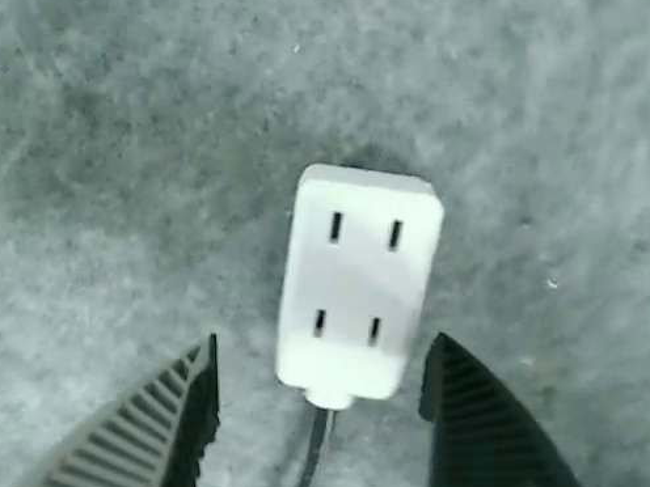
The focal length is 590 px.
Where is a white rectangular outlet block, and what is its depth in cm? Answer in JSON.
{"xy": [357, 286], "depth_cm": 12.0}
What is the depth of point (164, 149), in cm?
12.7
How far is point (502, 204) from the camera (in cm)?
12.8
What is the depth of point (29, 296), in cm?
13.9
